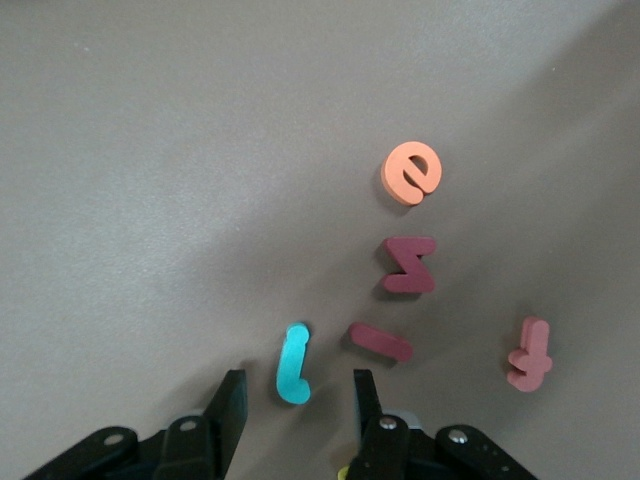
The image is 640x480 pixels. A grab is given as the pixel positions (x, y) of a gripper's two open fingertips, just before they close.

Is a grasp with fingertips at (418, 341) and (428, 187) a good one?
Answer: No

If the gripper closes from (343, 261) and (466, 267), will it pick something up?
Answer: Yes

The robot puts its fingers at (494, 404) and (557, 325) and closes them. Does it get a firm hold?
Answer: No

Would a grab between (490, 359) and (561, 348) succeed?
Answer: Yes

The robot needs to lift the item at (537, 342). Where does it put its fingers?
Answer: [[489, 354], [564, 351]]

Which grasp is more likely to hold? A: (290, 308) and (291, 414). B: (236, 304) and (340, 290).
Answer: A

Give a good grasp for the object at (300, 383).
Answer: [[251, 363], [333, 359]]

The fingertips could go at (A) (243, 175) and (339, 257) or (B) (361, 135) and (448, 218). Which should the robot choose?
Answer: B

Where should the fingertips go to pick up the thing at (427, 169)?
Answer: [[354, 134], [458, 216]]

